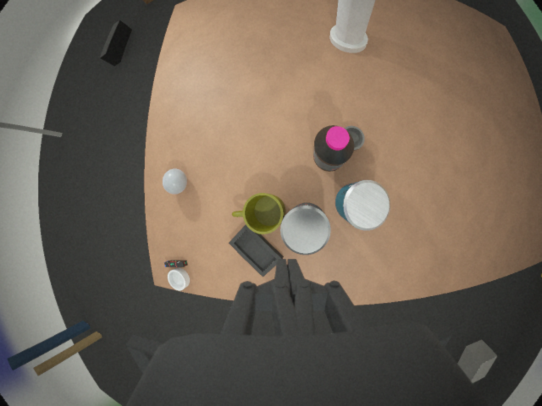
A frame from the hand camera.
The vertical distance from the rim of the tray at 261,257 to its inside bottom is 12 mm.
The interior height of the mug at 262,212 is 55 mm.
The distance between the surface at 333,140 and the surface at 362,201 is 96 mm.
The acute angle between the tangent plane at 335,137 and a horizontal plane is 0°.
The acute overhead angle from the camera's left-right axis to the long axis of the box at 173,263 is 9°.
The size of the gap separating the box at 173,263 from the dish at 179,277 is 7 mm.
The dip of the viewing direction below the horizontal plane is 79°.
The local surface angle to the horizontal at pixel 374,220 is 1°.
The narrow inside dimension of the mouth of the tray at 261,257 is 41 mm.
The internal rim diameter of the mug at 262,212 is 63 mm.
